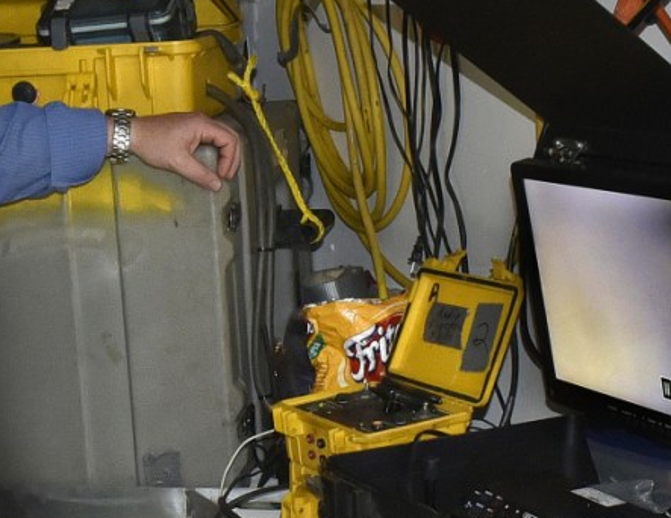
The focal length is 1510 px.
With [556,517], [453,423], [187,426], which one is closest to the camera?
[556,517]

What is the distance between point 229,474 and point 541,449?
0.64 meters

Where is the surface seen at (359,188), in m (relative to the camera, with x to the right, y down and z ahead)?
(0.04, -0.13, 2.80)

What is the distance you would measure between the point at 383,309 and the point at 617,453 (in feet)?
1.46

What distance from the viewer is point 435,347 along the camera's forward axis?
228cm

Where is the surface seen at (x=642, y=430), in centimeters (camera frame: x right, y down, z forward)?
(41, 23, 206)

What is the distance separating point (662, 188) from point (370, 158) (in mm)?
1016

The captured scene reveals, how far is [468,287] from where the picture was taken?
228 centimetres

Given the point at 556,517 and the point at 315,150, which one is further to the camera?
the point at 315,150

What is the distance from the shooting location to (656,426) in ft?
6.64

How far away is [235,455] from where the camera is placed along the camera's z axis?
253 centimetres

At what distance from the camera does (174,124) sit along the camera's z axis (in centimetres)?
239

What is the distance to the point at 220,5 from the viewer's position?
2.71m

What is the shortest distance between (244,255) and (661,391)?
2.65 feet

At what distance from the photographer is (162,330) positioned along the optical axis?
2520 millimetres

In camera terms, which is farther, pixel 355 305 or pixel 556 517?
pixel 355 305

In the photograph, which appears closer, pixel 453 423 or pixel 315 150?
pixel 453 423

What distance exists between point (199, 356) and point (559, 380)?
24.9 inches

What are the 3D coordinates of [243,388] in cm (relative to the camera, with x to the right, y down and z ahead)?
(-16, 22, 255)

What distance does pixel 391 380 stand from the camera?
91.0 inches

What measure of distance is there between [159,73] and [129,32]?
0.09 m

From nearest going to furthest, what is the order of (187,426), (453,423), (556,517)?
(556,517) → (453,423) → (187,426)

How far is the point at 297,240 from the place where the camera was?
2668 millimetres
